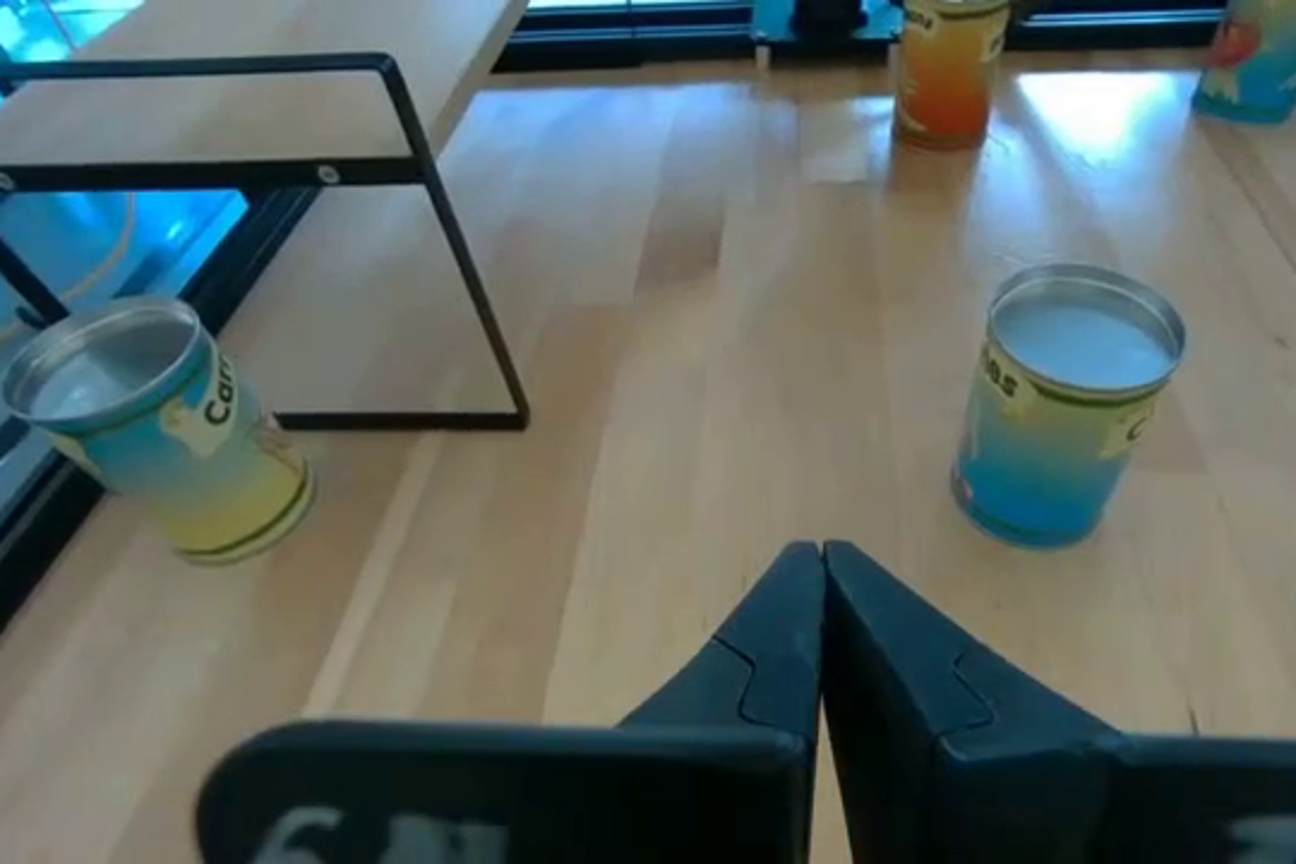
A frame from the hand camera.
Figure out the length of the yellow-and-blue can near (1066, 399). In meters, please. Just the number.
0.112
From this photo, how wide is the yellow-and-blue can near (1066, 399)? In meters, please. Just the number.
0.062
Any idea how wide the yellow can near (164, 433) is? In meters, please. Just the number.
0.064
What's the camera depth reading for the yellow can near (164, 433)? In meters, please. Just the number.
0.290
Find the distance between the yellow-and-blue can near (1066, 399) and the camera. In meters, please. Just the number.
0.263
